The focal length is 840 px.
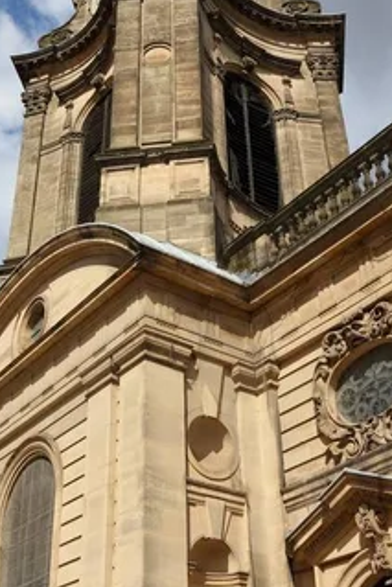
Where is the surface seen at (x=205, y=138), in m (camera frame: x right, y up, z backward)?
(0.19, 3.21, -17.44)

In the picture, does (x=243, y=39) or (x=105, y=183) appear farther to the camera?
(x=243, y=39)

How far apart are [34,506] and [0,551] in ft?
4.24

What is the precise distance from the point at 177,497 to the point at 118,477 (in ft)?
2.96

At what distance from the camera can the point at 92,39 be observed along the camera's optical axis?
76.5 feet

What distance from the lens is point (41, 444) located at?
46.7 ft

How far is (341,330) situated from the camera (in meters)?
11.9

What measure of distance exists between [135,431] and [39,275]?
5.36 metres

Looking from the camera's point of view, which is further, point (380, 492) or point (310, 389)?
point (310, 389)

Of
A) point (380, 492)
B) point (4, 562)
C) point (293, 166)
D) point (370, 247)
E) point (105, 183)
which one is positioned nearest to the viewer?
point (380, 492)

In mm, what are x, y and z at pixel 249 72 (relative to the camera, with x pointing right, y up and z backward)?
(1372, 5684, -21630)

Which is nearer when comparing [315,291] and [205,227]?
[315,291]

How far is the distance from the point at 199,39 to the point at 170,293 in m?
8.89

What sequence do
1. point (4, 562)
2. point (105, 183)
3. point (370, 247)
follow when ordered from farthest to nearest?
point (105, 183)
point (4, 562)
point (370, 247)

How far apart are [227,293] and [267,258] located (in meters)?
1.18

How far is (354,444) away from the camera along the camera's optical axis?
11185 millimetres

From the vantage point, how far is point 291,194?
19.7 m

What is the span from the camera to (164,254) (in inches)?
497

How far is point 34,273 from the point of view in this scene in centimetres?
1587

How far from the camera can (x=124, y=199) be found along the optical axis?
1677 cm

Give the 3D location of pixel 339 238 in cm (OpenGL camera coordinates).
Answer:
(207, 80, -1216)

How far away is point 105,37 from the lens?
894 inches

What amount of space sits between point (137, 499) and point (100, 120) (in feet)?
42.8
